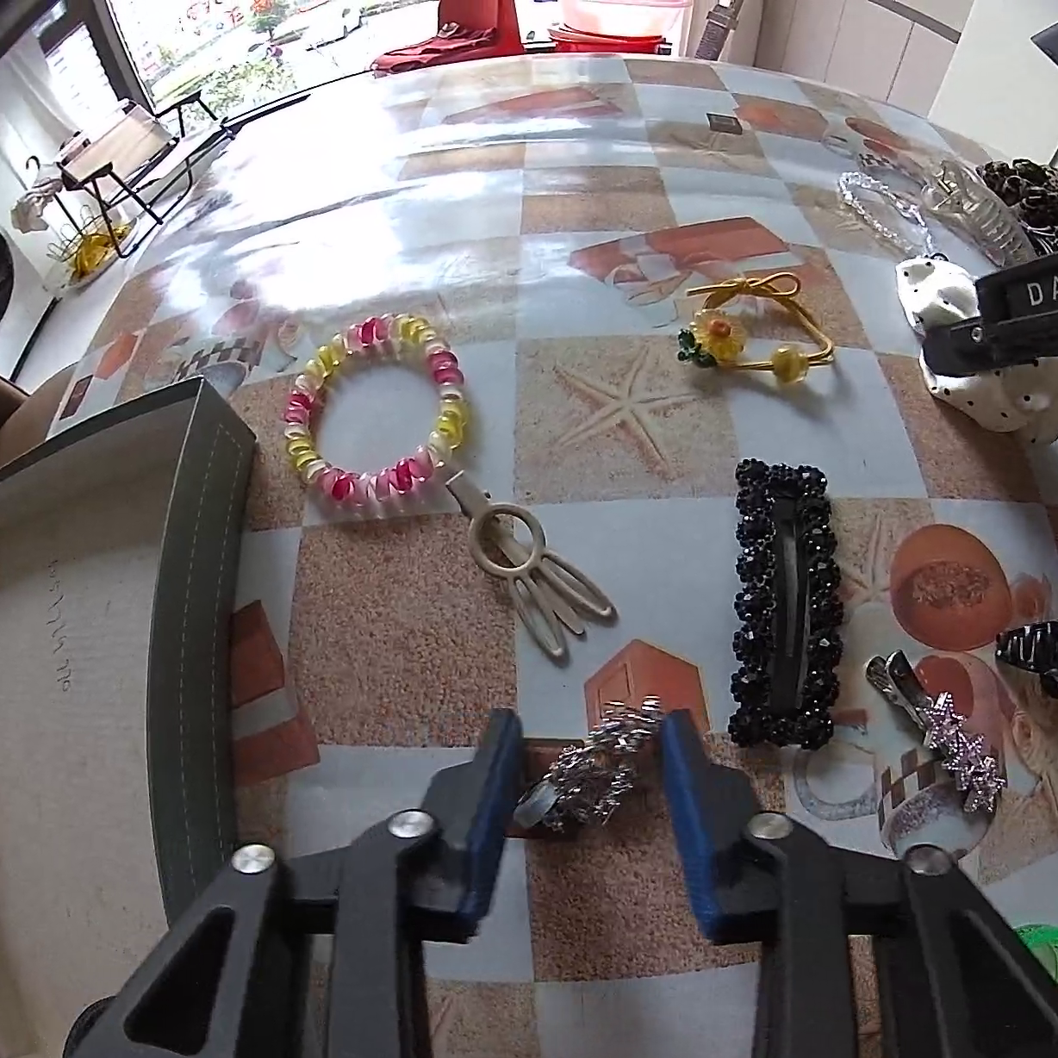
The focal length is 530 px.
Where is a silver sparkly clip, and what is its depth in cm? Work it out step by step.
Pixel: (594, 766)
Edge pixels: (567, 744), (625, 795)
Size in the image = sqrt((625 - 567)^2 + (795 - 744)^2) = 77 px
Real size: about 1.9 cm
Depth = focal length * real size / size in the image = 530 * 1.9 / 77 = 13.1 cm
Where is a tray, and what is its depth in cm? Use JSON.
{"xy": [208, 535], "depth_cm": 12.2}
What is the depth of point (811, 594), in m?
0.129
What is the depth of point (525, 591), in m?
0.137
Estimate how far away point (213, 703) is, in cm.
11.7
